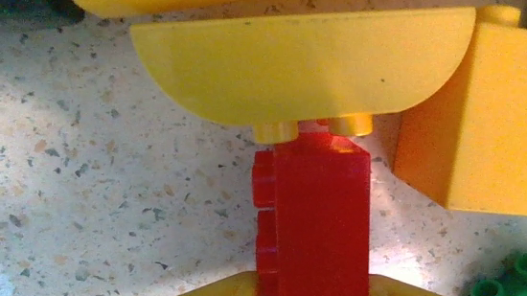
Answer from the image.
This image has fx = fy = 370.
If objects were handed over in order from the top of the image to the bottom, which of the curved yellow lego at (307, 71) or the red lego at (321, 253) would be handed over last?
the red lego
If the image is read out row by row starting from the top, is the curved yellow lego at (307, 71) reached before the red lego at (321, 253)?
yes
